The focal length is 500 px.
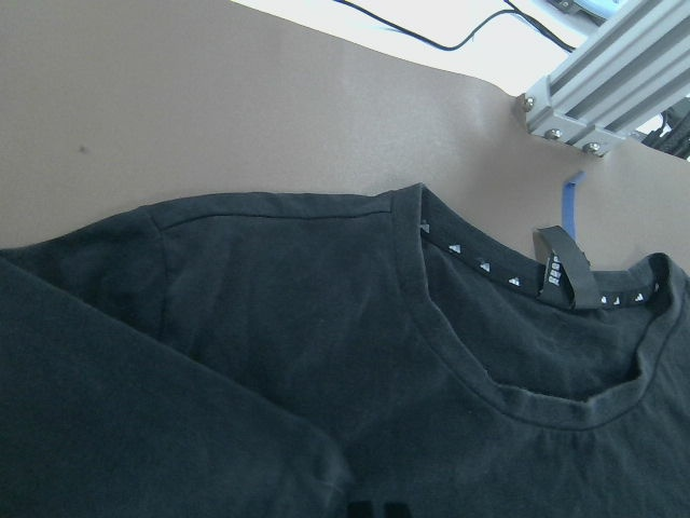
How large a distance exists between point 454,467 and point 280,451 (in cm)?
8.4

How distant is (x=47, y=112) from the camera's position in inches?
8.94

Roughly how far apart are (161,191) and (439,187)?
0.153 meters

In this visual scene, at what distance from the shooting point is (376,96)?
0.983 ft

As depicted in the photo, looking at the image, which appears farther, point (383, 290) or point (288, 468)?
point (383, 290)

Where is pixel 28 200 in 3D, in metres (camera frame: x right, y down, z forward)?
(-0.135, -0.026, 0.212)

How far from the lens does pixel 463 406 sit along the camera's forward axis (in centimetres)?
24.5

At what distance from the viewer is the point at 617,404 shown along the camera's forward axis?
0.277m

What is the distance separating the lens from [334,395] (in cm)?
22.6

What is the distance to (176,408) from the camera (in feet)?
0.643

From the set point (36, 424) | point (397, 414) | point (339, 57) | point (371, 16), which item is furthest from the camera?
point (371, 16)

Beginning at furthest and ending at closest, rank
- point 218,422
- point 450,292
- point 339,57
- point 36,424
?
point 339,57 → point 450,292 → point 218,422 → point 36,424

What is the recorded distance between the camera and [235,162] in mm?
253

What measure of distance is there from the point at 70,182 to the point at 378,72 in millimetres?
184

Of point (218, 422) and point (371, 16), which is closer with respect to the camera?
point (218, 422)

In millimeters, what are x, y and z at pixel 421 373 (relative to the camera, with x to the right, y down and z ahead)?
(37, 54, 243)

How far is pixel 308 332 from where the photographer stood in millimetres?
232

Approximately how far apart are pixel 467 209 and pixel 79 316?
0.209 metres

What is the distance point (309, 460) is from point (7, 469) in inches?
4.27

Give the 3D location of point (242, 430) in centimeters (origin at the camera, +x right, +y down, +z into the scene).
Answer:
(-4.2, 6.9, 20.5)

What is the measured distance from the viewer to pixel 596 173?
13.59 inches

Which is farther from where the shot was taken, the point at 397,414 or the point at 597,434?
the point at 597,434

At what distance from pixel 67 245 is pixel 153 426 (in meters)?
0.084
